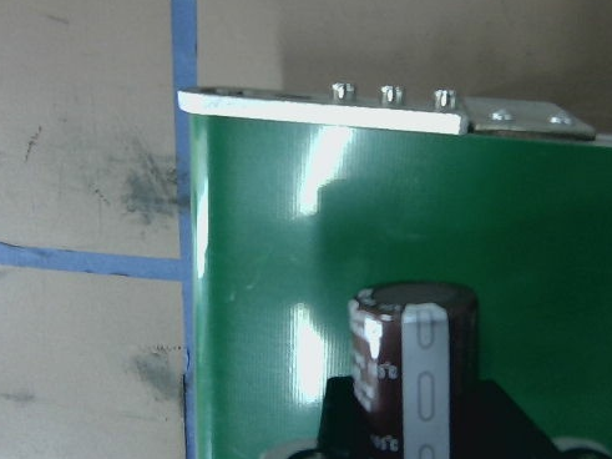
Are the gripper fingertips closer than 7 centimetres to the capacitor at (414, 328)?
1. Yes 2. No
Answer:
1.
